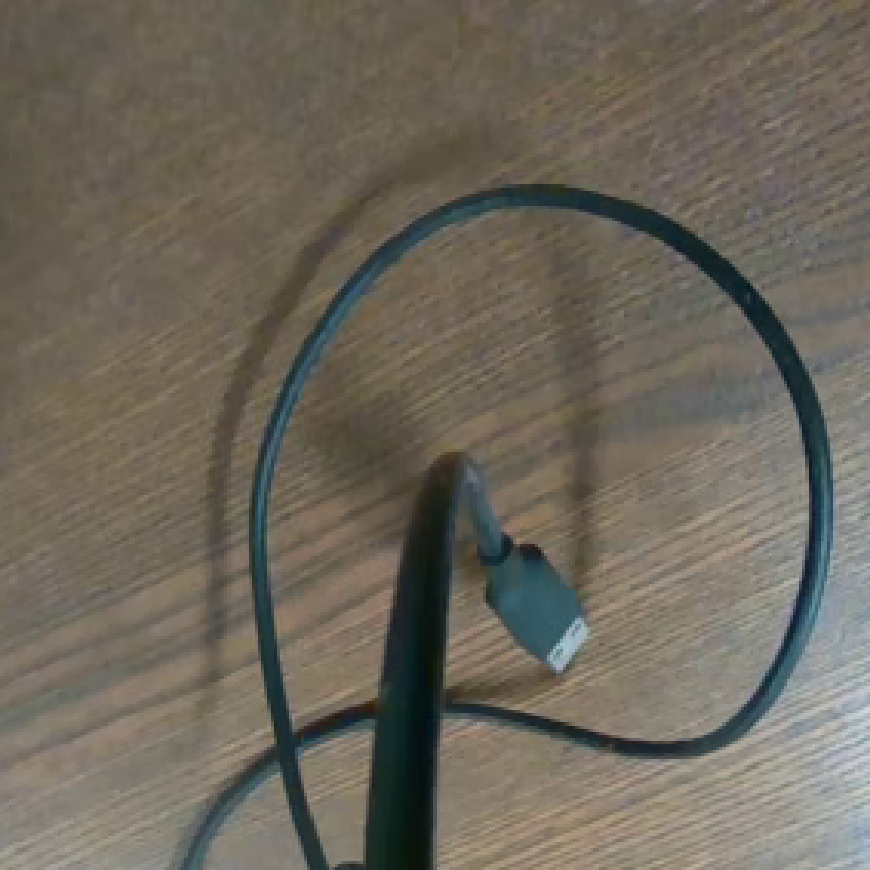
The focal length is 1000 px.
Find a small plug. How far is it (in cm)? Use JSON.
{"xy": [536, 604], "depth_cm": 23.1}
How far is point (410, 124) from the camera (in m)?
0.22
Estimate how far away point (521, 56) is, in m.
0.22
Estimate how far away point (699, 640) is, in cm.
23.3
